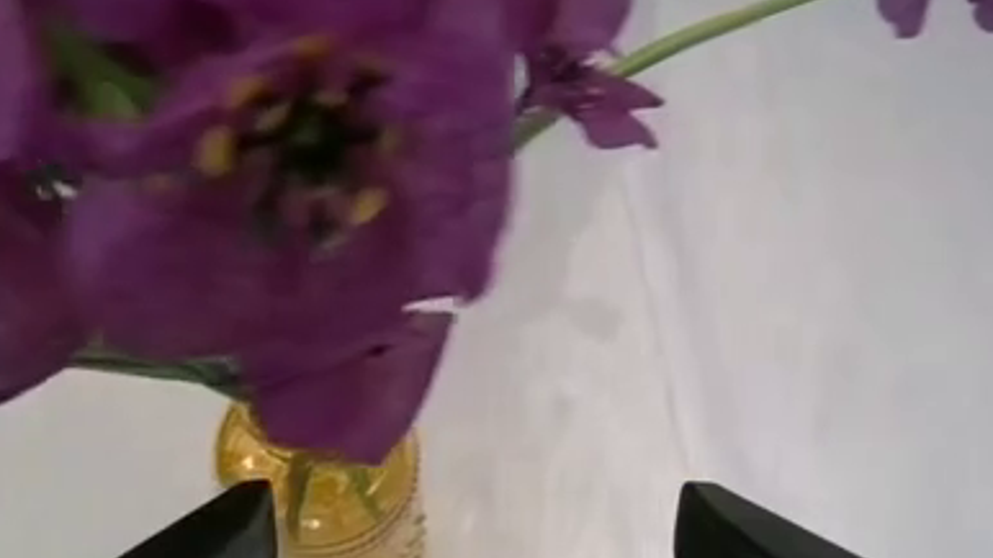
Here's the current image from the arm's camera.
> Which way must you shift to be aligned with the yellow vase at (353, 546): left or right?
That's left.
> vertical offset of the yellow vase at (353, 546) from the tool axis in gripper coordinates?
Shift 8.1 centimeters down.
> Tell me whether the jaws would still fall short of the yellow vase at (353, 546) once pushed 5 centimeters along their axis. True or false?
true
